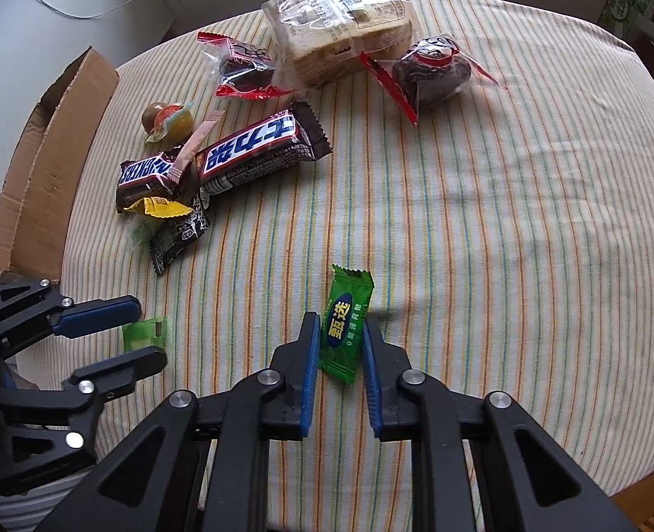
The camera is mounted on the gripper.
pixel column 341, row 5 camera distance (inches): 5.0
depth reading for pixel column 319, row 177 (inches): 5.9
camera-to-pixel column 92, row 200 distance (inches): 7.6
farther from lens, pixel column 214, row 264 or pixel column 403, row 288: pixel column 214, row 264
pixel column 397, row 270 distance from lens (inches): 5.2
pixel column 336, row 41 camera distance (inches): 5.0
